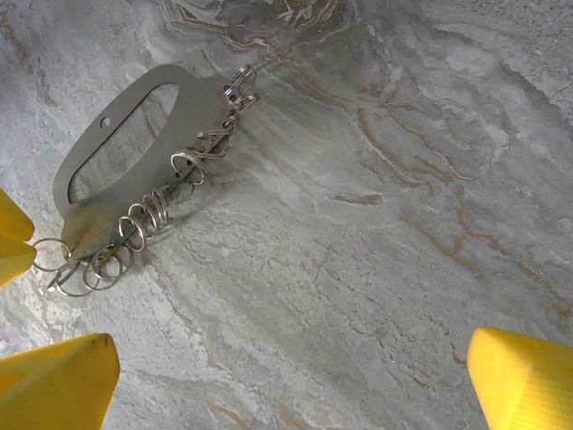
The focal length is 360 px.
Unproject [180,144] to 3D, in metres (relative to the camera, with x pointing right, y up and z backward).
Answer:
(-0.065, 0.043, -0.217)

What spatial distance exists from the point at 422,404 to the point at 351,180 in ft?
0.369

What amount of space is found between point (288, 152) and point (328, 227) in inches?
1.91

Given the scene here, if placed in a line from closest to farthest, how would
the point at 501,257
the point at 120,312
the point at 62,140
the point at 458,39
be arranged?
the point at 501,257
the point at 458,39
the point at 120,312
the point at 62,140

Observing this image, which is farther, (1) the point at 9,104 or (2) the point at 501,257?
(1) the point at 9,104

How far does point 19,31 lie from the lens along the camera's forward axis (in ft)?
0.891

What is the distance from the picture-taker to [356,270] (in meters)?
0.180

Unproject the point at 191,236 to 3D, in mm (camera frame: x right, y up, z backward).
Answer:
(-55, -13, -207)

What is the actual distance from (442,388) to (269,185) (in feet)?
0.430

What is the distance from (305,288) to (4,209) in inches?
7.01

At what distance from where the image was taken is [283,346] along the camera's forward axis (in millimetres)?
183

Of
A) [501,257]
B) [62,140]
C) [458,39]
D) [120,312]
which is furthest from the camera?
[62,140]

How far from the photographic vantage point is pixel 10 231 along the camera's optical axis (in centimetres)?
20.8

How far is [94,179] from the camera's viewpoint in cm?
23.1

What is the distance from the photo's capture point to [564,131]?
0.166 m

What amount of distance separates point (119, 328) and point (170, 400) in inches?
2.01

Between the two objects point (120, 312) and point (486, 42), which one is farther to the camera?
point (120, 312)

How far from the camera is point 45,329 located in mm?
222

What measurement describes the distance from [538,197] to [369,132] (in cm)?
8.6

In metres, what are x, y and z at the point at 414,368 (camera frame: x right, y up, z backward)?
(0.060, -0.072, -0.166)

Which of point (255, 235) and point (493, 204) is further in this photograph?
point (255, 235)

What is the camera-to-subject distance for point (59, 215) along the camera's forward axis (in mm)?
234

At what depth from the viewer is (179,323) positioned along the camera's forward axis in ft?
0.655
